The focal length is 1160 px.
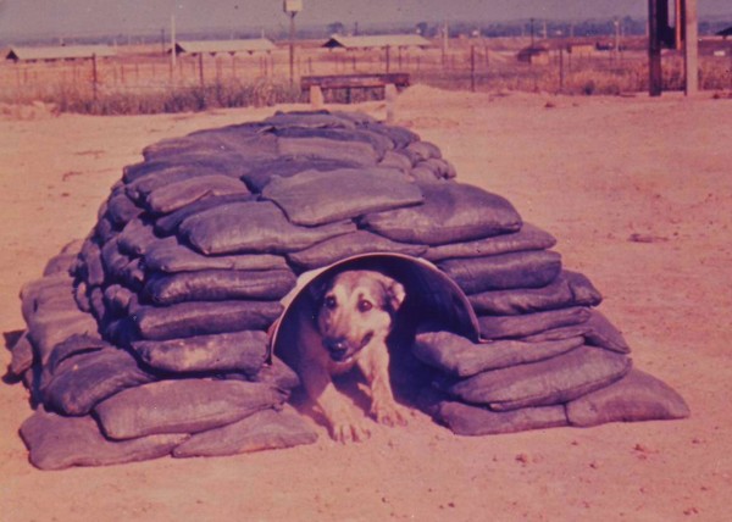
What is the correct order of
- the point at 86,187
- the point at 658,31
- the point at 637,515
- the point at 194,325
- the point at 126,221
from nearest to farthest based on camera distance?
the point at 637,515 < the point at 194,325 < the point at 126,221 < the point at 86,187 < the point at 658,31

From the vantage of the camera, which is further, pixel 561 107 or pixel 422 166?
pixel 561 107

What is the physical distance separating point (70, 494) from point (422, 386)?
2.34m

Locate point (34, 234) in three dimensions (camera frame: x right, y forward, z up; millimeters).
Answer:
(-3455, 12109, 274)

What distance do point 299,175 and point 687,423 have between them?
250cm

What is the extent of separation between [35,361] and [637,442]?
11.9ft

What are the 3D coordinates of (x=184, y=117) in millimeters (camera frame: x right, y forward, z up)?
(-3728, 23891, 2950)

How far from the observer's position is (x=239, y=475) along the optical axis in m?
5.41

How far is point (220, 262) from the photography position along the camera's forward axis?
5.98m

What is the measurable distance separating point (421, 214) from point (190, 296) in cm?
131

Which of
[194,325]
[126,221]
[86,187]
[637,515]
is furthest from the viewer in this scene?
[86,187]

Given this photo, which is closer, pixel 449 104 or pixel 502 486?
pixel 502 486

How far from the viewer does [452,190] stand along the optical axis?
6566mm

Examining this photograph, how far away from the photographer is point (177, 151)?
8.45 m

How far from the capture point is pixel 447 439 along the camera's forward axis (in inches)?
233

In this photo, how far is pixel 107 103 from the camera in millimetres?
27562

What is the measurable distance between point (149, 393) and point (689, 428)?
276 centimetres

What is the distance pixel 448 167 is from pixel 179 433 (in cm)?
412

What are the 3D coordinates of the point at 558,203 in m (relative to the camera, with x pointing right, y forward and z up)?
(2.17, 13.09, 0.65)

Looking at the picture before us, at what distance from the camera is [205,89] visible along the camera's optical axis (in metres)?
28.0

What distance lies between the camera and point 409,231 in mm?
6188

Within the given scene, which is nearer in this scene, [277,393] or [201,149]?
[277,393]

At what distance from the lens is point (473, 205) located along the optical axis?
21.0 feet
